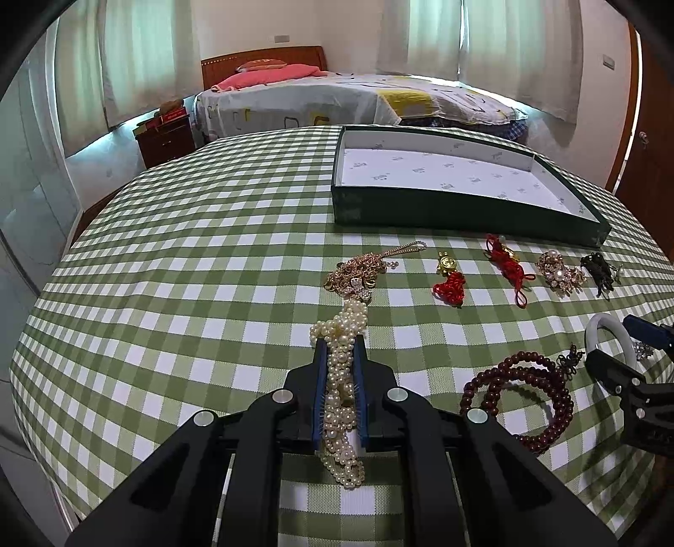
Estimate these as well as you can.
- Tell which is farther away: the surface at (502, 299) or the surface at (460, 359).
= surface at (502, 299)
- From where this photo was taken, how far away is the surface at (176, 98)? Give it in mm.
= 1432
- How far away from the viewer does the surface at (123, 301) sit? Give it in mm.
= 158
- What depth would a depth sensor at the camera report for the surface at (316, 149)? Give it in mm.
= 354
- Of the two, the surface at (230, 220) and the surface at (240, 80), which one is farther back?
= surface at (240, 80)
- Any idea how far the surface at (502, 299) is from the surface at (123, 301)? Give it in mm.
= 294
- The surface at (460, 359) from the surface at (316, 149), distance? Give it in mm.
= 347
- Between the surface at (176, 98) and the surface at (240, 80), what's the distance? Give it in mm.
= 605
